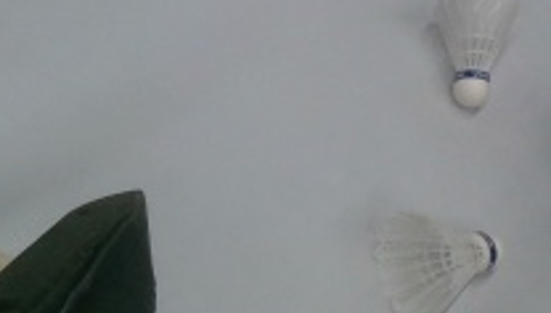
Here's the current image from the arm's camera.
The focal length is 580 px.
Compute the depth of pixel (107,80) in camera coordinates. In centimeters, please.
It's roughly 37.1 centimeters from the lens.
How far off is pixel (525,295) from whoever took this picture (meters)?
It's 0.363 meters away.
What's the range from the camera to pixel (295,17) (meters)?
Looks like 0.427 meters.
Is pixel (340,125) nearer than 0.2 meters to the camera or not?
no
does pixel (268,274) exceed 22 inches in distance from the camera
no
